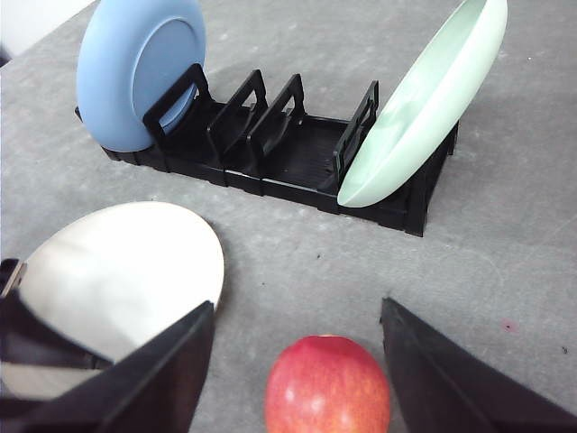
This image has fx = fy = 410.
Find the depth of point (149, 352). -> Approximately 3.6 inches
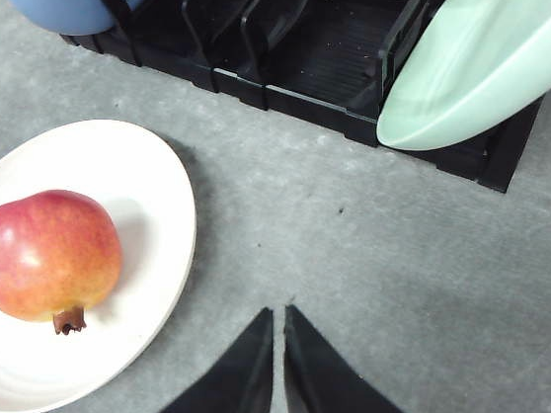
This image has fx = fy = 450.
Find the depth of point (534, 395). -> Approximately 8.3 inches
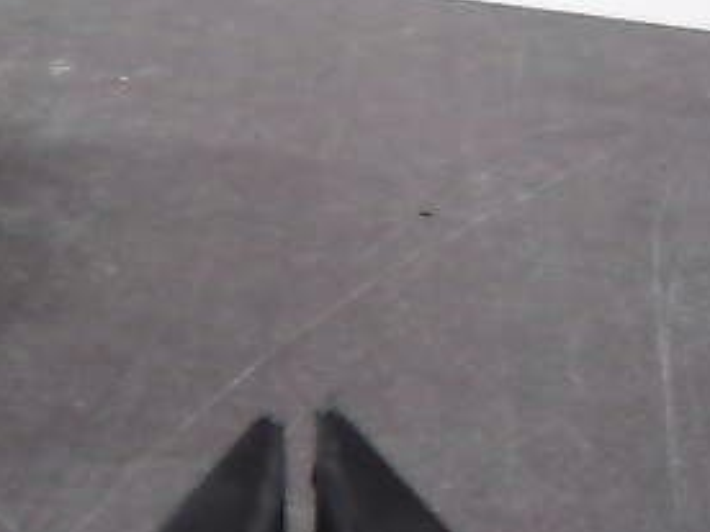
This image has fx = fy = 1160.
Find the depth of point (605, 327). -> Approximately 16.4 inches
